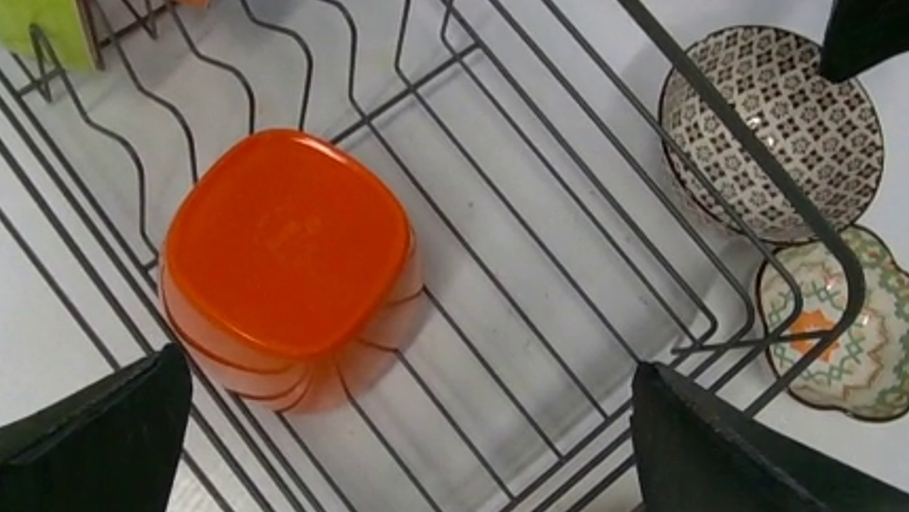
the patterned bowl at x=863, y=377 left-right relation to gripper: Right
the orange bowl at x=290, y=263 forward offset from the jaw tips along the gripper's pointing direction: 12.1 centimeters
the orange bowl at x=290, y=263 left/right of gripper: Left
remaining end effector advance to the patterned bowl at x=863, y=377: 15.5 centimeters
